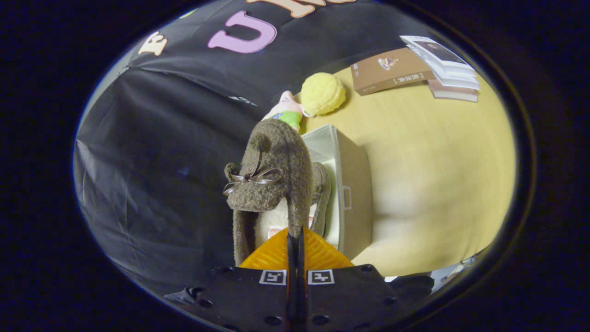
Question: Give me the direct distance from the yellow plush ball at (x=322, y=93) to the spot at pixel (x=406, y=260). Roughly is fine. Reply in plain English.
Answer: Straight line: 57 cm.

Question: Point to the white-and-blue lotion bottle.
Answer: I'd need a view that shows the white-and-blue lotion bottle, and this one doesn't.

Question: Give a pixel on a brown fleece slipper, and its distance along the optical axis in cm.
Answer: (x=271, y=171), 14 cm

